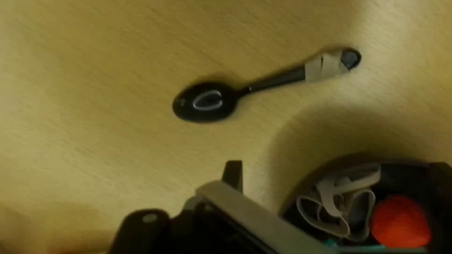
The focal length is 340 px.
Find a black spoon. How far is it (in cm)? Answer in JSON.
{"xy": [205, 102], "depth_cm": 26.7}
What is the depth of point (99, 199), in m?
0.318
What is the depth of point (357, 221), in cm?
31.0
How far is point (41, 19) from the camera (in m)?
0.260
